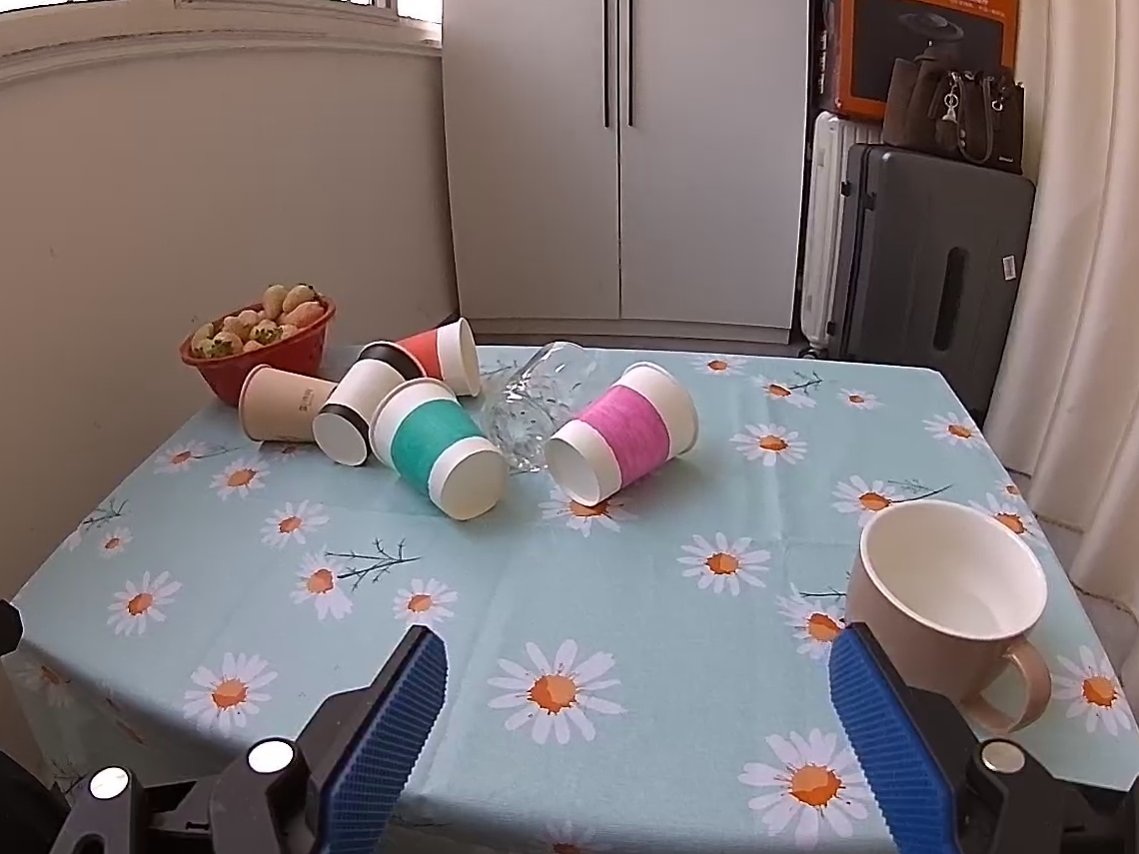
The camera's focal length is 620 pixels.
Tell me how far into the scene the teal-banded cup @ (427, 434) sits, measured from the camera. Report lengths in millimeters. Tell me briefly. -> The teal-banded cup @ (427, 434) is at a depth of 393mm.
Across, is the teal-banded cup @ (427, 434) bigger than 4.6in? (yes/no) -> no
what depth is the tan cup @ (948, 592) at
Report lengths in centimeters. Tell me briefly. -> The distance between the lens and the tan cup @ (948, 592) is 31.0cm.
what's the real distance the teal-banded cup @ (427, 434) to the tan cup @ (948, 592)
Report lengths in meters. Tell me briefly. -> The distance separating the teal-banded cup @ (427, 434) and the tan cup @ (948, 592) is roughly 0.339m.
